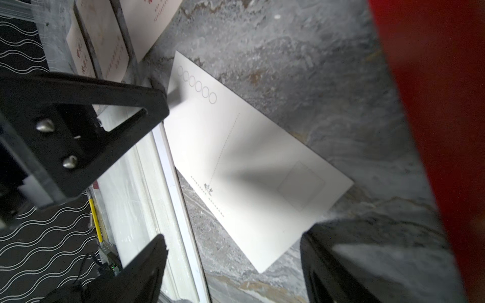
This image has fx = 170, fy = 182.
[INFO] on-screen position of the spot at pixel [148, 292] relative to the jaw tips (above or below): below
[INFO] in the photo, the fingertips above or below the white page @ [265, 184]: below
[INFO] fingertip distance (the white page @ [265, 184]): 0.04 meters
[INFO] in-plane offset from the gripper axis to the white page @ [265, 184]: 0.02 meters right, 0.02 meters up
